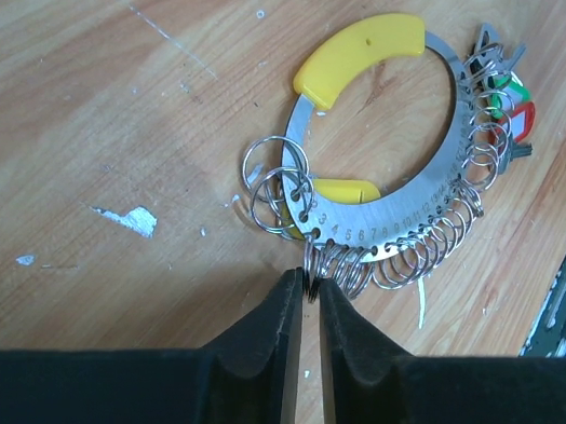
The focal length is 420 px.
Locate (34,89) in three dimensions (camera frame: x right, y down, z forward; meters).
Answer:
(-0.062, -0.030, 0.109)

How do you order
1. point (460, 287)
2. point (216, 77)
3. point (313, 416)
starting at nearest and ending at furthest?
1. point (216, 77)
2. point (313, 416)
3. point (460, 287)

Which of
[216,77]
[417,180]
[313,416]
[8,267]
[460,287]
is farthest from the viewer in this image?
[460,287]

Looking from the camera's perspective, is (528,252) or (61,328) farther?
(528,252)

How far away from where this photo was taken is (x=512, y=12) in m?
0.24

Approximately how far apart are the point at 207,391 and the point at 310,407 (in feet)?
0.47

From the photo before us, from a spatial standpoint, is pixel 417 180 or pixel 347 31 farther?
pixel 417 180

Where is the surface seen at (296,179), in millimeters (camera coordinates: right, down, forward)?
(5, -11, 149)

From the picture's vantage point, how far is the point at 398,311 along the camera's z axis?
189 millimetres

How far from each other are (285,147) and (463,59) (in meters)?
0.13

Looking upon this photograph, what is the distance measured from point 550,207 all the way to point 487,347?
0.12 meters

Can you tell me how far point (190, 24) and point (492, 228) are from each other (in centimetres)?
19.4

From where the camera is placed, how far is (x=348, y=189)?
0.540ft

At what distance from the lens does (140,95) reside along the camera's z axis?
0.406ft

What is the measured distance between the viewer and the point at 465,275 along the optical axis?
221mm

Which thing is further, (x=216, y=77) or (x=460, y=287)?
(x=460, y=287)

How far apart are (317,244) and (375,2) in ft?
0.35

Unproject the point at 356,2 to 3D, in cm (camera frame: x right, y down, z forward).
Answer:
(3.0, -8.5, 17.2)

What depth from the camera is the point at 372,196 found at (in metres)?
0.17

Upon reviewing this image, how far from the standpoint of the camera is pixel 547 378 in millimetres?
32

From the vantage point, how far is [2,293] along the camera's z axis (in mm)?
105

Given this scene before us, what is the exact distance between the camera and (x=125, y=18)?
0.12 metres

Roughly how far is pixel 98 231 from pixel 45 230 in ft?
0.04
